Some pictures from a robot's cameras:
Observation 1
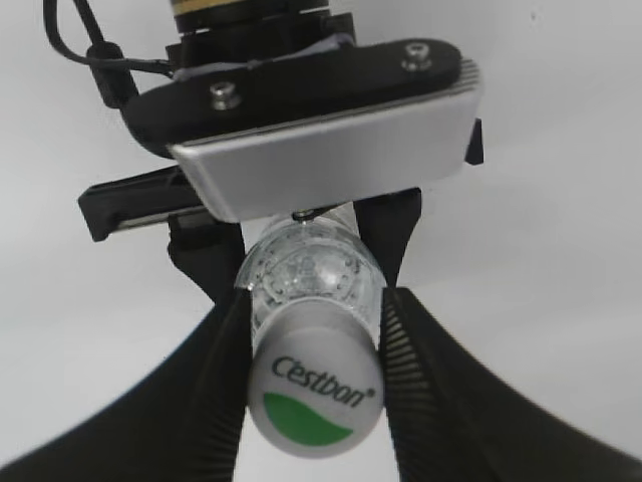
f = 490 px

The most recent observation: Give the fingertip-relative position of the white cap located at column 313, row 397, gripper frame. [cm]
The white cap located at column 313, row 397 is 0.2 centimeters to the left, 0.5 centimeters down and 1.8 centimeters back.
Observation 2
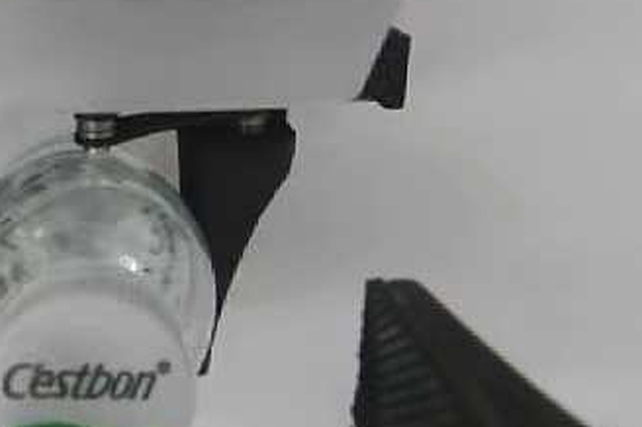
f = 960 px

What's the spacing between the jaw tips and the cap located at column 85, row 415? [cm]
Distance is 2.3 centimeters.
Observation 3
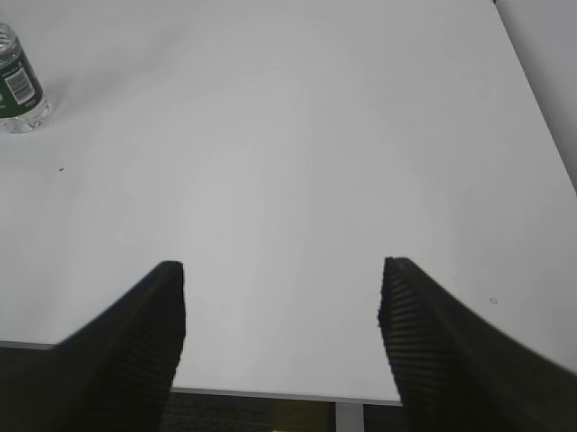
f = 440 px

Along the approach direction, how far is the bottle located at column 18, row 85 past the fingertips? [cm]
That'd be 32.7 centimeters.
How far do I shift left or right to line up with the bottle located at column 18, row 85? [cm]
24.2 centimeters to the left or so.
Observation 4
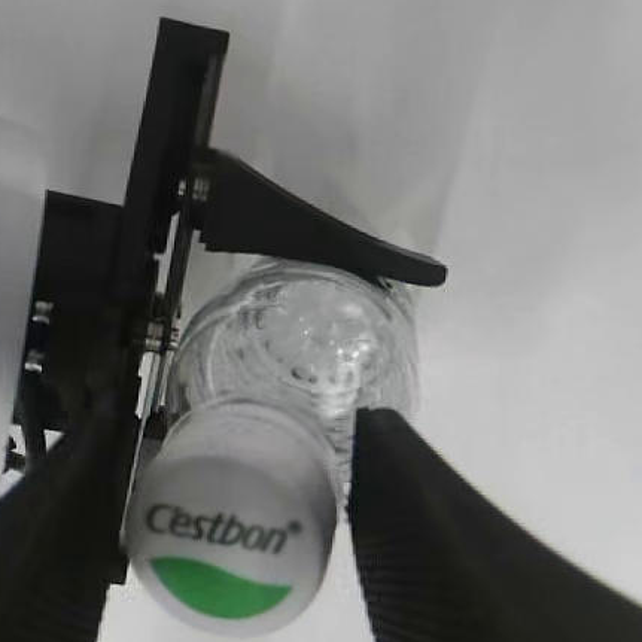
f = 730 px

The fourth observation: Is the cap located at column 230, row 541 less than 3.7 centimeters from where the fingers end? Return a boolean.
true
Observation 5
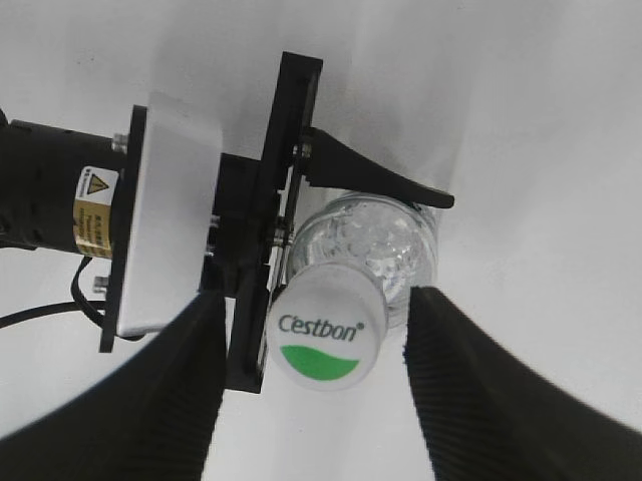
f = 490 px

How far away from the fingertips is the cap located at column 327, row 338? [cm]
The cap located at column 327, row 338 is 1.0 centimeters away.
